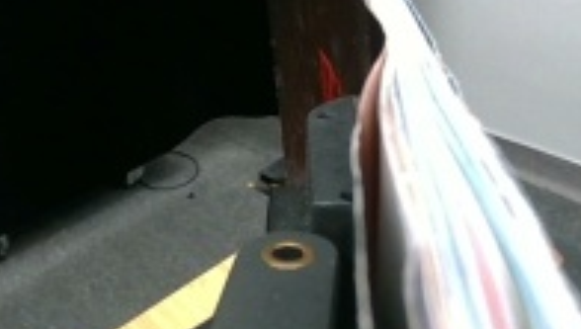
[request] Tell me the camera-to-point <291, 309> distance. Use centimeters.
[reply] 7 centimetres
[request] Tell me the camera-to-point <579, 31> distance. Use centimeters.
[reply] 144 centimetres
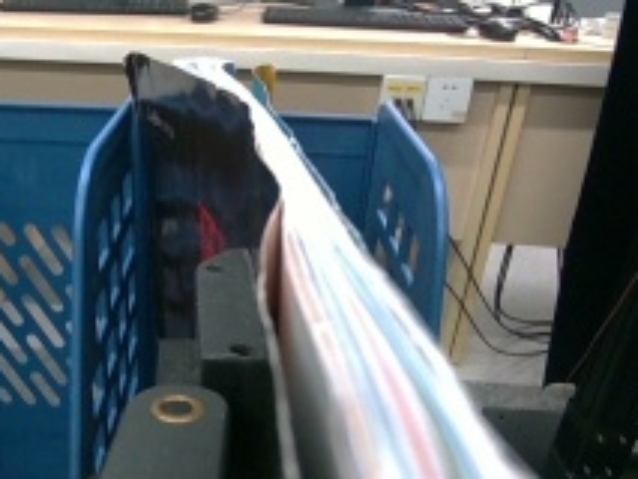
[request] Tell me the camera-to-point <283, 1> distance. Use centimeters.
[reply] 168 centimetres
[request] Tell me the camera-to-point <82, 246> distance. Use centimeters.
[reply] 15 centimetres
